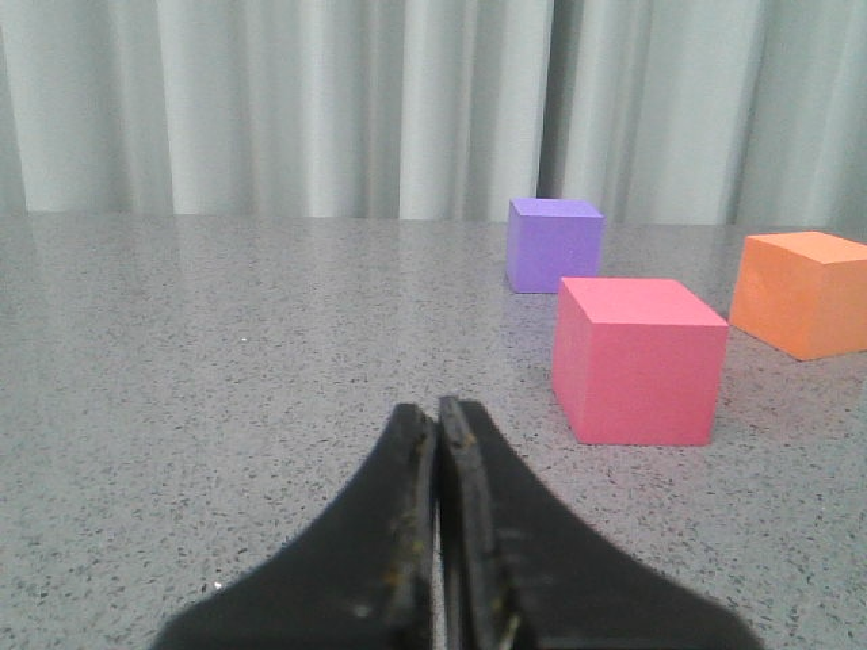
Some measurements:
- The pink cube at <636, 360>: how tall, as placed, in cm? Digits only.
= 6.1
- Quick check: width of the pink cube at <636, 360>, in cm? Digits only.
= 8.2
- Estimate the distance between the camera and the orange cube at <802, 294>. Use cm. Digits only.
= 39.6
